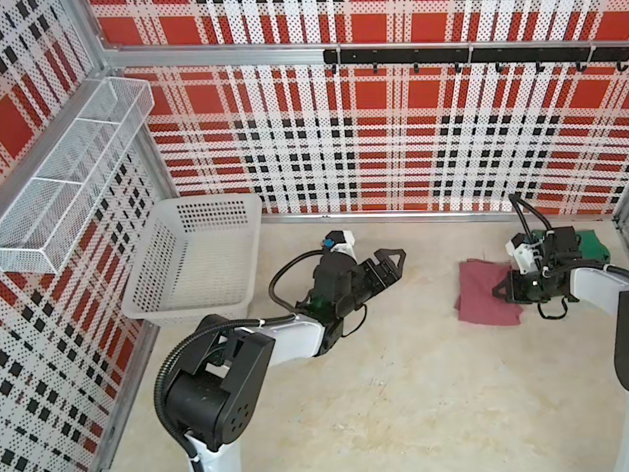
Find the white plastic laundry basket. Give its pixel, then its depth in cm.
(197, 256), 115.9 cm
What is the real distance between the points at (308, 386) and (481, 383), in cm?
35.0
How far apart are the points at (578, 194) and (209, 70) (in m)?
0.94
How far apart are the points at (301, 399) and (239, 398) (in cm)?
42.7
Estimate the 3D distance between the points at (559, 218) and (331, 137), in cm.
64.7
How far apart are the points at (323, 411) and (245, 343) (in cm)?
41.6
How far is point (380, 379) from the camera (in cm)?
94.8
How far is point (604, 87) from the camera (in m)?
0.99
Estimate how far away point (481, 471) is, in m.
0.84
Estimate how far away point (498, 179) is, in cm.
121.9
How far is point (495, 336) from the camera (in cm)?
100.5
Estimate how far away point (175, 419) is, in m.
0.52
